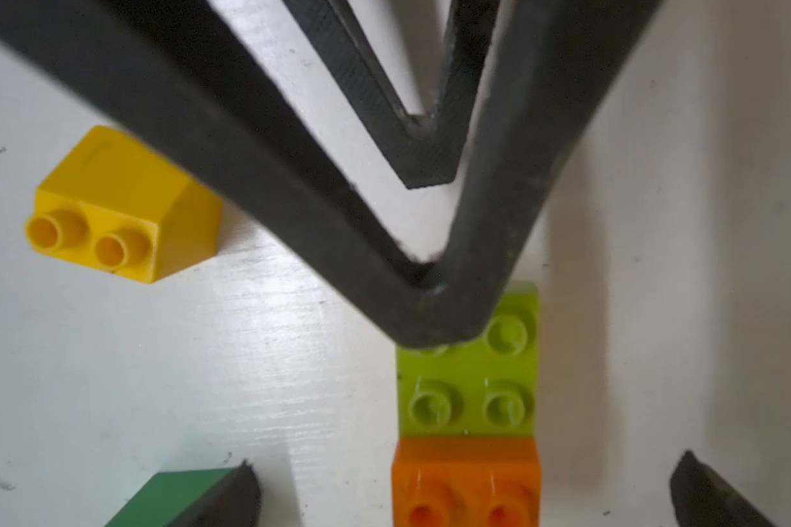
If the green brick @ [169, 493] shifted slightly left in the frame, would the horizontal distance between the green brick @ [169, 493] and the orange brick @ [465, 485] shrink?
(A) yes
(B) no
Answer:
(B) no
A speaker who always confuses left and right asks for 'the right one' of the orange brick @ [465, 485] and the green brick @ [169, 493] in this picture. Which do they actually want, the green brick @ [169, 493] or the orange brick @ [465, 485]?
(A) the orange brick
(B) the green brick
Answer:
(B) the green brick
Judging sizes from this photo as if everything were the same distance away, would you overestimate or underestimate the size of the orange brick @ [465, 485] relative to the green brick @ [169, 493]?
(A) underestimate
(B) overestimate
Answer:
(B) overestimate
